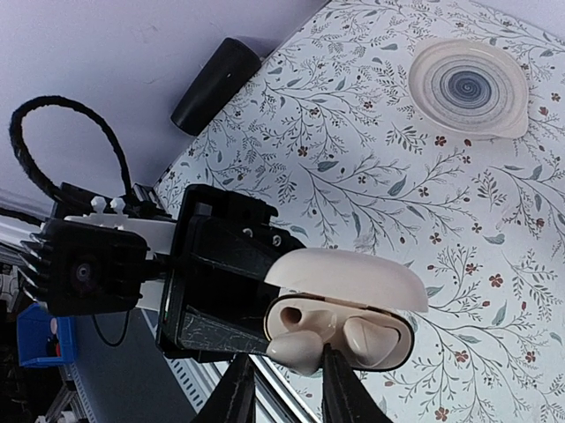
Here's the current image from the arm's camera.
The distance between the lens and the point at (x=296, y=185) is 44.9 cm.
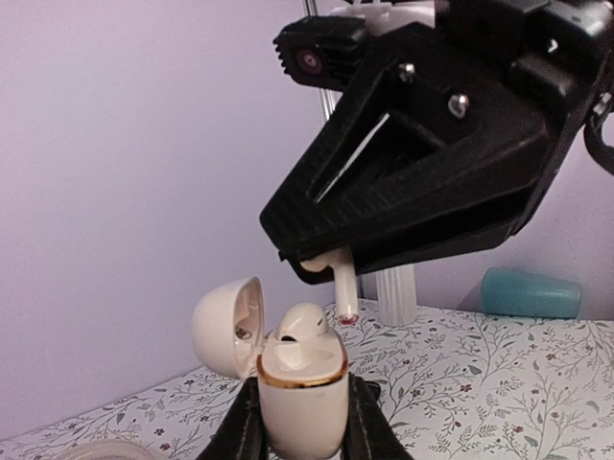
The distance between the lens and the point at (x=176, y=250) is 58.0 cm.
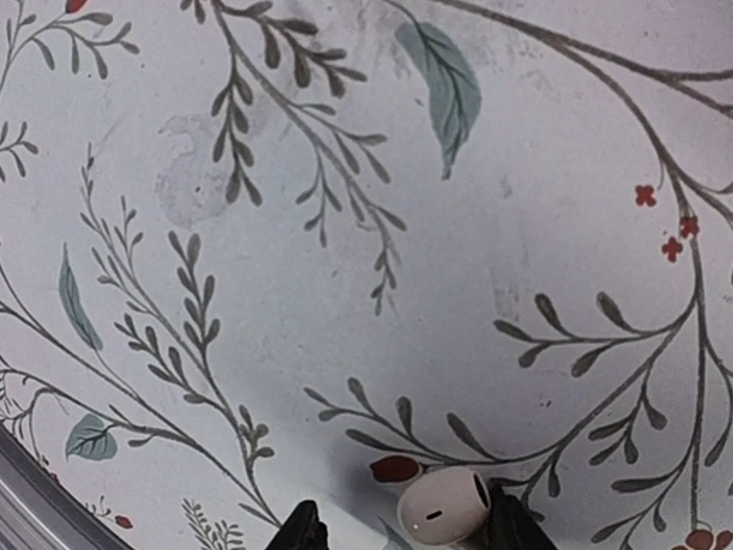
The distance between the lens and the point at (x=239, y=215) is 9.1 cm.
